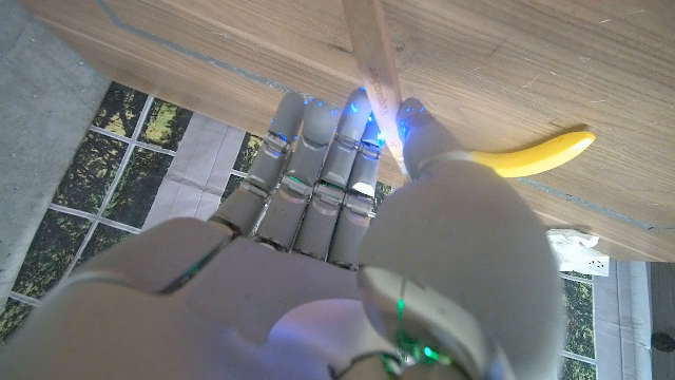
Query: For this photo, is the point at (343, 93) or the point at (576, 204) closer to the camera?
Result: the point at (343, 93)
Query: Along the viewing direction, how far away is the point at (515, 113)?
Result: ~0.302 m
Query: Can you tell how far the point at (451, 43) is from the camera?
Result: ~0.247 m
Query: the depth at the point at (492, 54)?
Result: ~0.243 m
